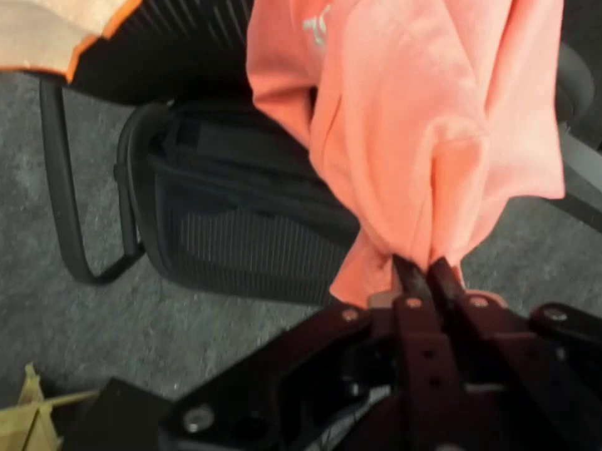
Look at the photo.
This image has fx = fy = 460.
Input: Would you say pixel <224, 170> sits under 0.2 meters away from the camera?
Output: No
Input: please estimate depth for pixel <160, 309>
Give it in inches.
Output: Around 63.8 inches
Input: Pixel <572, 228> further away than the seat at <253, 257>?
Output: Yes
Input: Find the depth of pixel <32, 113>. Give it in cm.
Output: Around 136.5 centimeters
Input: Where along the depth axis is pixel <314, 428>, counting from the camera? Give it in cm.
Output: Around 11.0 centimeters
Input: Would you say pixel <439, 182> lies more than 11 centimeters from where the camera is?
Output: Yes
